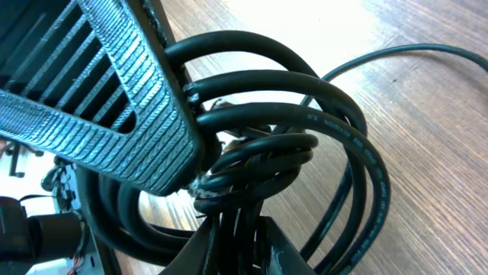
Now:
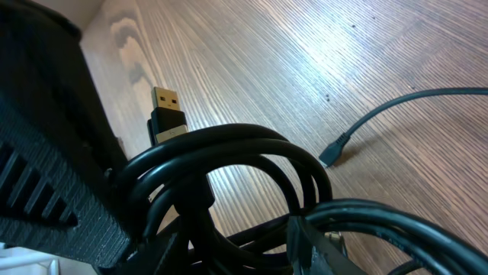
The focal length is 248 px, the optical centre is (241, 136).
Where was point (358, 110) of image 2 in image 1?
hidden
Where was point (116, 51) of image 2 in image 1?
hidden
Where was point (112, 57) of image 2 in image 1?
hidden
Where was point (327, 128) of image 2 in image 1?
hidden
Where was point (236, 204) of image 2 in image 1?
hidden
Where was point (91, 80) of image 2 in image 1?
moved
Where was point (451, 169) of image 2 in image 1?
[434, 186]
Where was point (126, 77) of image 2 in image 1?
hidden
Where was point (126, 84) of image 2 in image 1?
hidden
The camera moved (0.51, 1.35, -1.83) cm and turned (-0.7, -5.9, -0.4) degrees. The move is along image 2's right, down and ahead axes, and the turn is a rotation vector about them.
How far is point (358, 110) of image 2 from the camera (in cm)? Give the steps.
Same point in image 1: hidden, so can't triangulate
Depth by eye ≈ 25.9 cm
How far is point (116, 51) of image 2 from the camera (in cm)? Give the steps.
Same point in image 1: hidden, so can't triangulate
Depth by eye ≈ 55.8 cm
